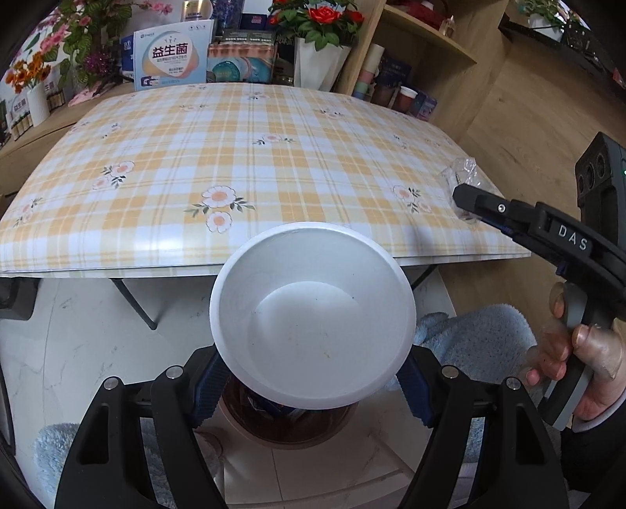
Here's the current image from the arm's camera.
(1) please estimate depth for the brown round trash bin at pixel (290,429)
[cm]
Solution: 45.7 cm
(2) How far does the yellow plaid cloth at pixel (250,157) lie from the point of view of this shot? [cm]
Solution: 30.8 cm
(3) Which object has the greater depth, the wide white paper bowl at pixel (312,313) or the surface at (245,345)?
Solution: the wide white paper bowl at pixel (312,313)
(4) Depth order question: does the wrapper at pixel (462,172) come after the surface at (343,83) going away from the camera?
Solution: no
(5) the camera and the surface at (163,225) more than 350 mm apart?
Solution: no
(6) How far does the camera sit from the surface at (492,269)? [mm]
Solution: 713 mm
